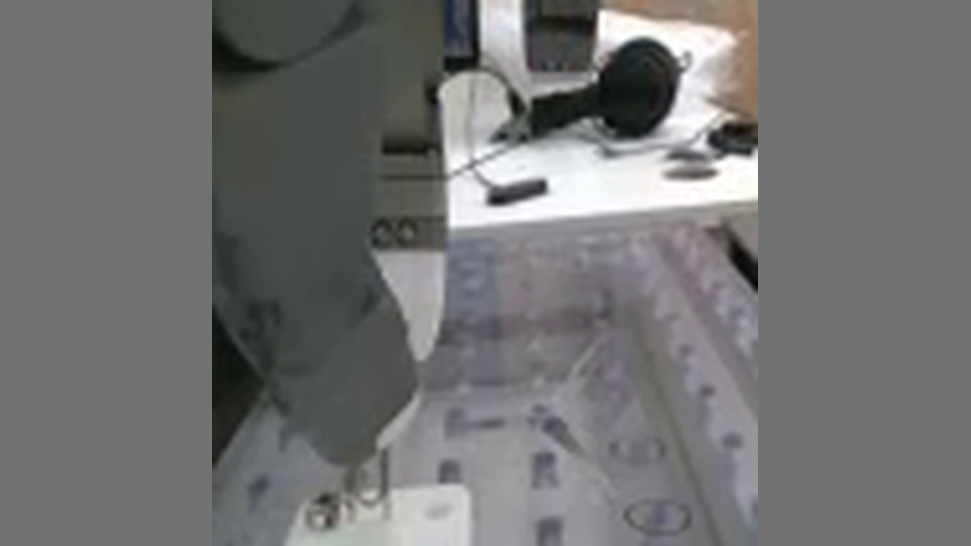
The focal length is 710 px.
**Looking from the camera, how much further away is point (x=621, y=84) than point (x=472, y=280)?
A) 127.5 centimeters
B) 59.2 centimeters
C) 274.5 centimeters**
B)

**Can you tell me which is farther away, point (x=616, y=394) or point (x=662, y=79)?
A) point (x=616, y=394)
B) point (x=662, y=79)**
B)

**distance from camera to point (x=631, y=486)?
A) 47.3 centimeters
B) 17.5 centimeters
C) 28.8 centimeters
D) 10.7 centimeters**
B)

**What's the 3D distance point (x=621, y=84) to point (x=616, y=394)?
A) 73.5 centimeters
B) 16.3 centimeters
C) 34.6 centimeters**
A)

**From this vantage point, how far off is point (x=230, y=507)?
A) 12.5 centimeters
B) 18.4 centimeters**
B)

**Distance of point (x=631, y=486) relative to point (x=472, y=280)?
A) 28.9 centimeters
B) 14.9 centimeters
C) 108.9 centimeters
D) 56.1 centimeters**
B)

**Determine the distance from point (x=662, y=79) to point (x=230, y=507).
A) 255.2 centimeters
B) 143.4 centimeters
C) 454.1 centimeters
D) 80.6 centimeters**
D)

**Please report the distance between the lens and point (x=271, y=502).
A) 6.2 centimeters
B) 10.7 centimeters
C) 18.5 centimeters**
C)

